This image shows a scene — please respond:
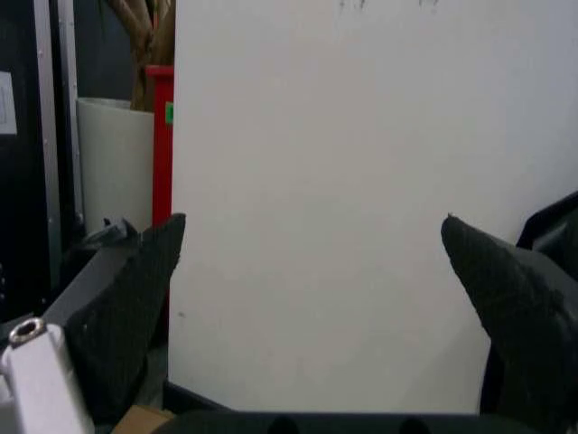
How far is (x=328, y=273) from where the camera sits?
533 millimetres

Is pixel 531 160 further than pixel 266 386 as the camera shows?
No

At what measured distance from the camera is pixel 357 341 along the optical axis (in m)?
0.539

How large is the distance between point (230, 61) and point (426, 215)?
0.388m

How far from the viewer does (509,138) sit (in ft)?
1.389

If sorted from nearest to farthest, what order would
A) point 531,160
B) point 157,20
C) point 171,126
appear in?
1. point 531,160
2. point 171,126
3. point 157,20

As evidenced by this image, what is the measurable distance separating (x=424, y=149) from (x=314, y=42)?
0.711 feet

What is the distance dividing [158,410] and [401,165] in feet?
1.966

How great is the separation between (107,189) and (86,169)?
10.3 centimetres

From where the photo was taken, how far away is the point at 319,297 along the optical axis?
0.546m

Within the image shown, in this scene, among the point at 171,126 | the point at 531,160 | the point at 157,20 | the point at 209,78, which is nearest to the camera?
the point at 531,160

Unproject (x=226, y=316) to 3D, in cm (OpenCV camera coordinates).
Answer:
(-12.6, 14.6, 61.0)

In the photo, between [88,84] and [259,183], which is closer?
[259,183]

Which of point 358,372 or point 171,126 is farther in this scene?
point 171,126

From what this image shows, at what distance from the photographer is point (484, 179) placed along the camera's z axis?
0.441m

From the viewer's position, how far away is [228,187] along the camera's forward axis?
0.563 m

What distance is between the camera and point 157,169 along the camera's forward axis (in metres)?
0.731

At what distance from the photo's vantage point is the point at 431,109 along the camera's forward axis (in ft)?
1.464

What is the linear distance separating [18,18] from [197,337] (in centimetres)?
69.7

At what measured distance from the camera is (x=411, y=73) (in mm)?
446

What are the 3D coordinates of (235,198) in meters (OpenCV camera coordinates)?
(-0.098, -0.034, 0.562)

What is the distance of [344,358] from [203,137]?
0.411 m

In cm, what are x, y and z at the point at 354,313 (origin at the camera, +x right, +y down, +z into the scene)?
(12.3, 12.4, 53.2)
